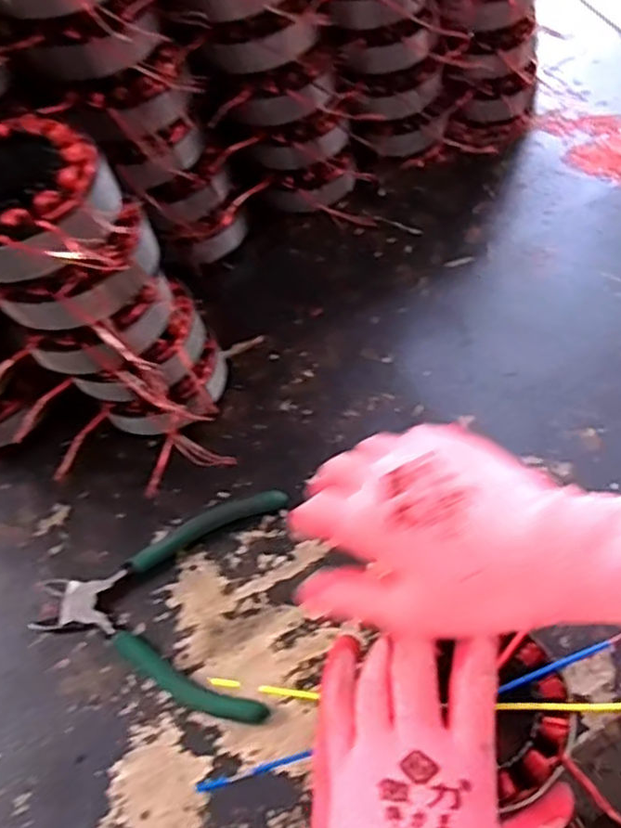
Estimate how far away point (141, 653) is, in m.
0.394
